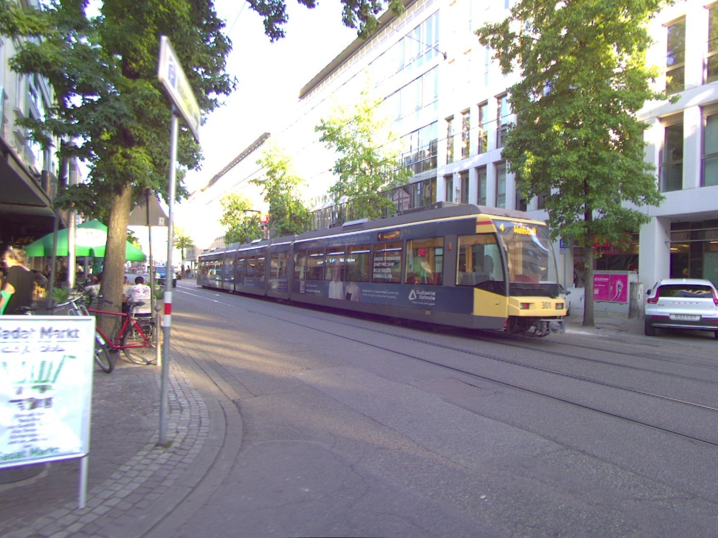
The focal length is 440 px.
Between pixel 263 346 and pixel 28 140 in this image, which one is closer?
pixel 28 140

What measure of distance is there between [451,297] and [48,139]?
8.92 metres

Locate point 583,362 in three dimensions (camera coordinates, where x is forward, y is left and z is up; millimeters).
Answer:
(8097, -3990, -1607)

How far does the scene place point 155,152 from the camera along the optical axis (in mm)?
7030

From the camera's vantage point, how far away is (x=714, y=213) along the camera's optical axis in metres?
18.2

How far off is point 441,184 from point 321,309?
14001 millimetres

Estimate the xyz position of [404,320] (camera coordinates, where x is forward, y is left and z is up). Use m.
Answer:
(13.72, -1.39, -1.54)

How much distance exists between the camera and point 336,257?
16286 millimetres

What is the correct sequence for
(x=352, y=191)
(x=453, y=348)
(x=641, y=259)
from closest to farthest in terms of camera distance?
(x=453, y=348) < (x=641, y=259) < (x=352, y=191)

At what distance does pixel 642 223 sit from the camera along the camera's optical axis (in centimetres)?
1767

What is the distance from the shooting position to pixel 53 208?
24.8 feet

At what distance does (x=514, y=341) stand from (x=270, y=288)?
14.9m

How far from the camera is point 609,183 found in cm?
1676

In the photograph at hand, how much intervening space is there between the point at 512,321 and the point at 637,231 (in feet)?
36.9

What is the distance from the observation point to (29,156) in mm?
24854

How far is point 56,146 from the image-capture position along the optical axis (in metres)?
6.28

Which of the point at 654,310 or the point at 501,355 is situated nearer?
the point at 501,355

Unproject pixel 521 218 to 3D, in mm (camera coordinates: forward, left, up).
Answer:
(10686, -3834, 1153)

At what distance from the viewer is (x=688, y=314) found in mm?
12712

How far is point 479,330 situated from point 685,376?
210 inches

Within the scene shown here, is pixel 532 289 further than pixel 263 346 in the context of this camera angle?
Yes

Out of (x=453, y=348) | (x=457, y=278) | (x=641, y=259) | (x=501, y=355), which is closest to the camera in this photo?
(x=501, y=355)

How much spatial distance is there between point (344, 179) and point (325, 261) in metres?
11.0
